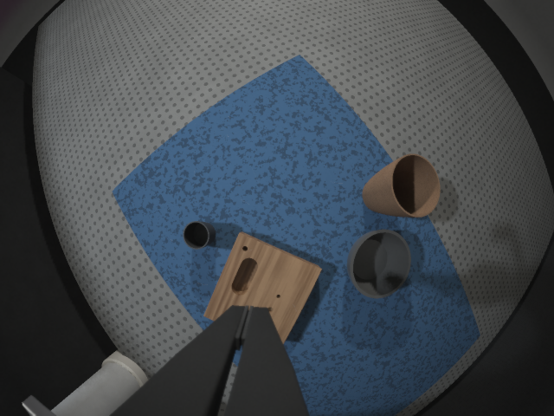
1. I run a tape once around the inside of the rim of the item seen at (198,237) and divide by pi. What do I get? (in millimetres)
Approx. 29 mm
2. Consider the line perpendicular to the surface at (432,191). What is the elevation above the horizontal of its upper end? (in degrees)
Approx. 1°
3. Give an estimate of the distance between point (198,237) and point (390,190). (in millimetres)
Approx. 224 mm
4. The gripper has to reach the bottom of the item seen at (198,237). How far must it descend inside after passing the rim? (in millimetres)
Approx. 30 mm
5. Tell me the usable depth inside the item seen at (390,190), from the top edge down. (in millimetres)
Approx. 92 mm
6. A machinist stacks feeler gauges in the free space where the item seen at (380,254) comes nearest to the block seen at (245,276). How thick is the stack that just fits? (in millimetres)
Approx. 29 mm
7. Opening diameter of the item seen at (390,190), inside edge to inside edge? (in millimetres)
Approx. 59 mm
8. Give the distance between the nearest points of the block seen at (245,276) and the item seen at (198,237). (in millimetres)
Approx. 27 mm
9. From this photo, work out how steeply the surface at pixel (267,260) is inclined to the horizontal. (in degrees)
Approx. 0°
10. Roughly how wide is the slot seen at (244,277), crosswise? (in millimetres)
Approx. 20 mm
